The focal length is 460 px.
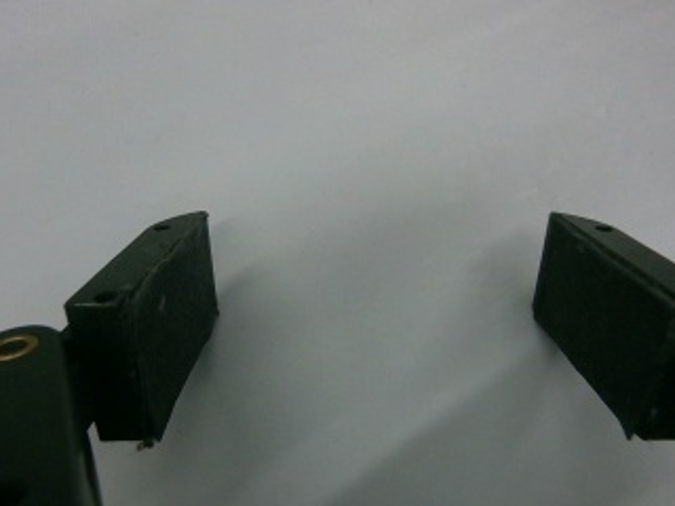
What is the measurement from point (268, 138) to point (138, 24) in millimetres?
64

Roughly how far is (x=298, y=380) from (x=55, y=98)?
12.0 cm

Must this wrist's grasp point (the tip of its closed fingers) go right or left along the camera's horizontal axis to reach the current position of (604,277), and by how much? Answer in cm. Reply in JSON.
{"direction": "right", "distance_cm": 3.8}

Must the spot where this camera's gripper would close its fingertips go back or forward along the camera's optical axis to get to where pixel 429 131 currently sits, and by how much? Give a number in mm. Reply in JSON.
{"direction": "forward", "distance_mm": 33}

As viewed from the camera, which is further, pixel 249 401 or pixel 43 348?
pixel 249 401

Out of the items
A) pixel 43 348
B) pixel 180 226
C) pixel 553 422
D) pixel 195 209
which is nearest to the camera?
pixel 43 348

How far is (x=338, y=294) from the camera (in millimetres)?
128

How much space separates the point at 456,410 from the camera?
11.8cm

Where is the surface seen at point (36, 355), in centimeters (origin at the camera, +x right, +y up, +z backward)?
(-4.2, -1.4, -6.4)

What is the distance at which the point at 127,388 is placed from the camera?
7.2 centimetres

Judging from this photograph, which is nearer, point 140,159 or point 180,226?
point 180,226

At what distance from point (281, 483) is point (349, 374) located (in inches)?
1.23

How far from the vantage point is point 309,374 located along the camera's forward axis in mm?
121

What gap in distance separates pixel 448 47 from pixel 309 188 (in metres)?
0.071

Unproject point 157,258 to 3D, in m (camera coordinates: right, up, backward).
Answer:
(-0.032, -0.001, -0.081)

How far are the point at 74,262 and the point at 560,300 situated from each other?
0.128 m

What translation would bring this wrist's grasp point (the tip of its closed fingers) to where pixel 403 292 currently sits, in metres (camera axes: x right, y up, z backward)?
(0.007, -0.009, -0.017)

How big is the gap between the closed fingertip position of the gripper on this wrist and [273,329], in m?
0.037

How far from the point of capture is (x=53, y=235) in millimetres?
134

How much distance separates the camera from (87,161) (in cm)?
14.1

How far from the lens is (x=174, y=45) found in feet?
0.505

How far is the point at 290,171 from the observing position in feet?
0.460

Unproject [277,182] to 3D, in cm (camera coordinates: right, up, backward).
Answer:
(-1.8, 2.1, -13.9)

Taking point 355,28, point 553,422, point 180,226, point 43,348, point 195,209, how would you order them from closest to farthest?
1. point 43,348
2. point 180,226
3. point 553,422
4. point 195,209
5. point 355,28

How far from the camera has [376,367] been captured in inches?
4.78

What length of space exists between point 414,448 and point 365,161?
0.271 ft

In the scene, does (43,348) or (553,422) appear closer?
(43,348)
